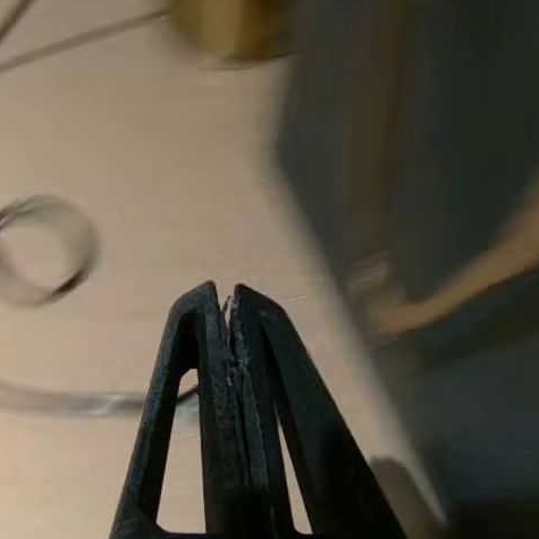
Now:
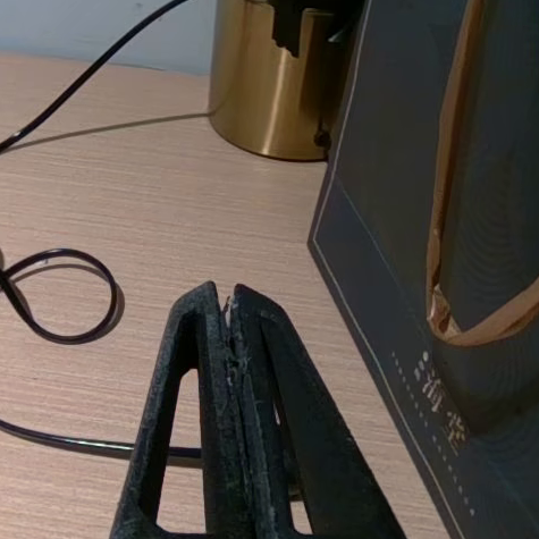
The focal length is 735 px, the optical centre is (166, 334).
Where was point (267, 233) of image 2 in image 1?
[234, 150]
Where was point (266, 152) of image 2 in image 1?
[225, 54]
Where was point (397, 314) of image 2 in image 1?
[360, 245]
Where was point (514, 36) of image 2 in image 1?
[447, 11]
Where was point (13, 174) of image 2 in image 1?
out of view
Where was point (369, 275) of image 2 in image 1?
[332, 202]
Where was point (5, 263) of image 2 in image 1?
out of view
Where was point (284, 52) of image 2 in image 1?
out of view
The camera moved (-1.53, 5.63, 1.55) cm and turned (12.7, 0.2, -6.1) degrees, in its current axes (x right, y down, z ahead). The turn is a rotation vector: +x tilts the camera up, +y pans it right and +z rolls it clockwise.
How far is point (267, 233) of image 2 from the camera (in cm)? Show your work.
Same point in image 1: (234, 150)
Lens distortion: small
Without the rotation = (234, 150) rotated by (-12.7, -0.2, 6.1) degrees = (240, 324)
Shift in y = 324 − 233 = 91 px
Pixels from centre = 324 − 334 = -10 px
Depth = (focal length × move down − pixels from centre × move ahead) ÷ shift = (735 × 5.63 − (-10) × 1.55) ÷ 91 = (4138.05 − (-15.5)) ÷ 91 = 4153.55 ÷ 91 = 45.6 cm
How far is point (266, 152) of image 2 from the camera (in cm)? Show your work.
Same point in image 1: (225, 54)
Lens distortion: small
Without the rotation = (225, 54) rotated by (-12.7, -0.2, 6.1) degrees = (239, 236)
Shift in y = 236 − 152 = 84 px
Pixels from centre = 236 − 334 = -98 px
Depth = (focal length × move down − pixels from centre × move ahead) ÷ shift = (735 × 5.63 − (-98) × 1.55) ÷ 84 = (4138.05 − (-151.9)) ÷ 84 = 4289.95 ÷ 84 = 51.1 cm
